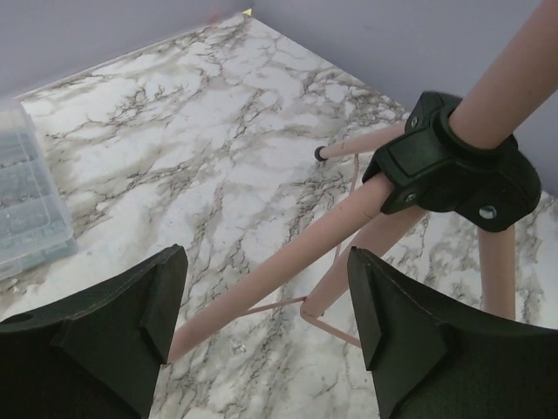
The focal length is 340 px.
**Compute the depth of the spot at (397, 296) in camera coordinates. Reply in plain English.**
That's 9.1 centimetres.

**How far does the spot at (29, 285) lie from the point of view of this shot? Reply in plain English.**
About 31.3 centimetres.

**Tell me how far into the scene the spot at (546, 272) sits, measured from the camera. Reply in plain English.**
44.4 centimetres, roughly.

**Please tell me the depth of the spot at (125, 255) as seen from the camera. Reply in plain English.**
About 34.8 centimetres.

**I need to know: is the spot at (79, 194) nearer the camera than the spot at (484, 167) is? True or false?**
False

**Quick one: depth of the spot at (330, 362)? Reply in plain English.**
Maybe 32.6 centimetres.

